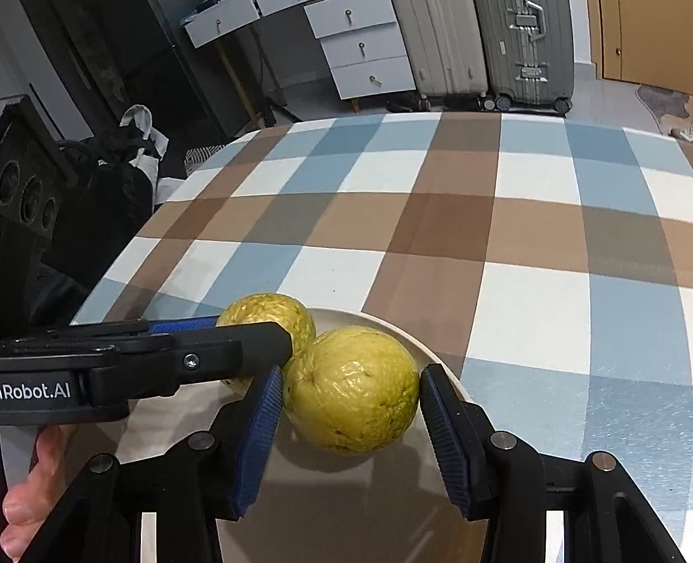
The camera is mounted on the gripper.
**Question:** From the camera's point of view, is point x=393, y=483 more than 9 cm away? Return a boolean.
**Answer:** True

